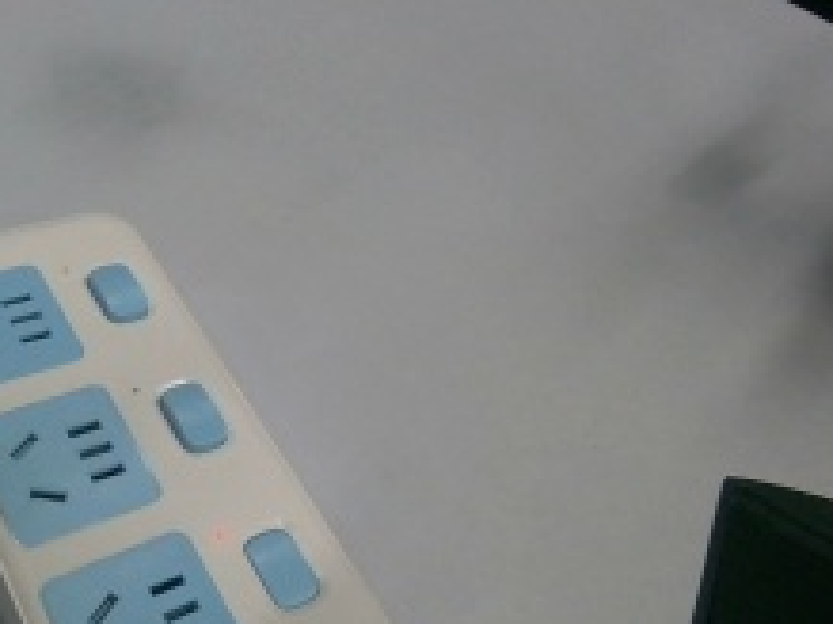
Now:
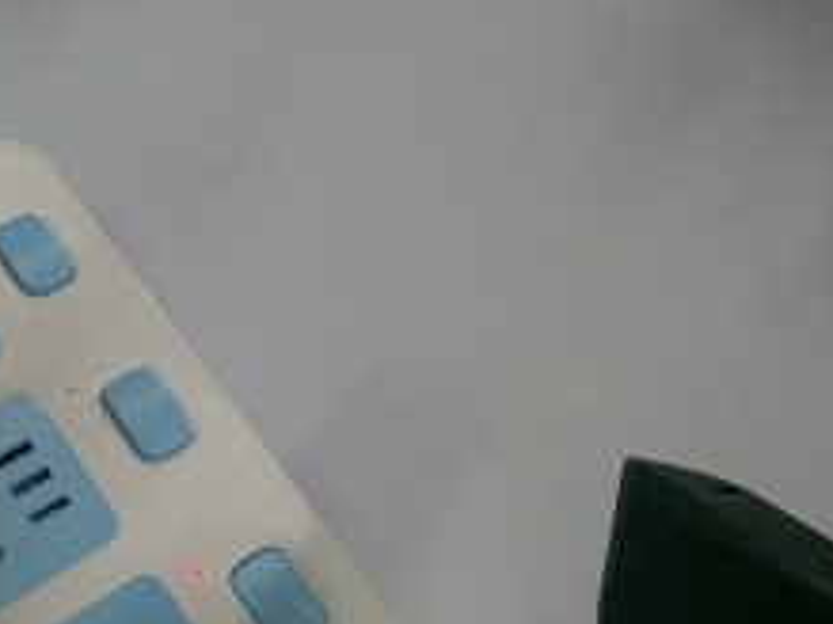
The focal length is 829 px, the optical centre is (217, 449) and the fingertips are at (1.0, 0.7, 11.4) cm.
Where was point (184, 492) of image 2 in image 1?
[216, 477]
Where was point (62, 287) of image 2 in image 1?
[138, 318]
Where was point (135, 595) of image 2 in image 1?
[168, 545]
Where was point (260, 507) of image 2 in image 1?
[274, 497]
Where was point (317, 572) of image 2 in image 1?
[314, 553]
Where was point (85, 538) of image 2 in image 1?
[133, 497]
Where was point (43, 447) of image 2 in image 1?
[109, 427]
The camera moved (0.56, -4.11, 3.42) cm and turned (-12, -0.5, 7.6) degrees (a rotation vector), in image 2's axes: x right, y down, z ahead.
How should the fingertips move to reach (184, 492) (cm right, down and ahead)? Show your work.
In image 1: (216, 477)
Lens distortion: small
Without the rotation = (216, 477) rotated by (12, 0.5, -7.6) degrees = (215, 302)
Parallax in y = 302 - 492 = -190 px
Pixels from centre = 302 - 449 = -147 px
Depth = (focal length * move down - pixels from centre * move ahead) / parallax = (829 * (-4.11) - (-147) * 3.42) / (-190) = (-3407.19 - (-502.74)) / (-190) = -2904.45 / (-190) = 15.3 cm
Right of the camera = (x - centre x) * depth / focal length = (184 - 217) * 15.3 / 829 = -0.6 cm
Down from the camera = (y - centre y) * depth / focal length = (492 - 449) * 15.3 / 829 = 0.8 cm
From the fingertips = (right, down, depth) - fingertips = (-0.6, 0.8, 15.3) - (1.0, 0.7, 11.4) = (-1.6, 0.1, 3.9) cm
Is that point where the fingertips would close? no
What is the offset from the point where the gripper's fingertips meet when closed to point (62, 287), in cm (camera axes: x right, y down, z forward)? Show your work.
In image 1: (138, 318)
Lens distortion: small
Without the rotation = (138, 318) rotated by (12, 0.5, -7.6) degrees = (112, 144)
Parallax in y = 144 - 287 = -143 px
Pixels from centre = 144 - 449 = -305 px
Depth = (focal length * move down - pixels from centre * move ahead) / parallax = (829 * (-4.11) - (-305) * 3.42) / (-143) = (-3407.19 - (-1043.1)) / (-143) = -2364.09 / (-143) = 16.5 cm
Right of the camera = (x - centre x) * depth / focal length = (62 - 217) * 16.5 / 829 = -3.1 cm
Down from the camera = (y - centre y) * depth / focal length = (287 - 449) * 16.5 / 829 = -3.2 cm
From the fingertips = (right, down, depth) - fingertips = (-3.1, -3.2, 16.5) - (1.0, 0.7, 11.4) = (-4.1, -3.9, 5.1) cm
Is that point where the fingertips would close? no
